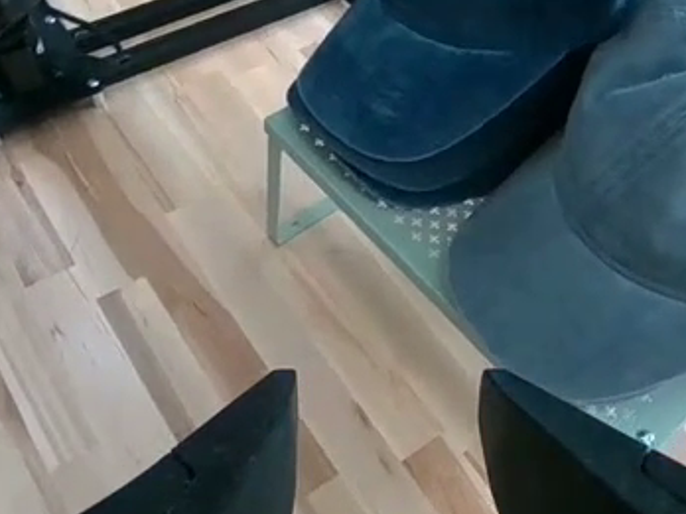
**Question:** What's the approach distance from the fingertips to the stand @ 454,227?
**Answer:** 30.2cm

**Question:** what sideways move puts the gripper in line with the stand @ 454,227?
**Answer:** right: 6.4cm

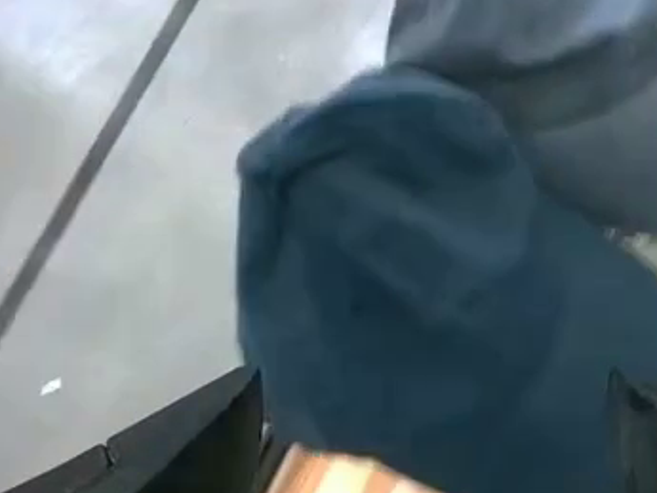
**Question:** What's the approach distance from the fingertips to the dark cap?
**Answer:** 13.7cm

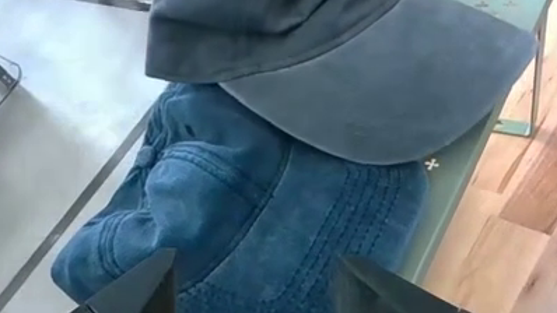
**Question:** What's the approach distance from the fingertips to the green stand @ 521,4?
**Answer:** 21.7cm

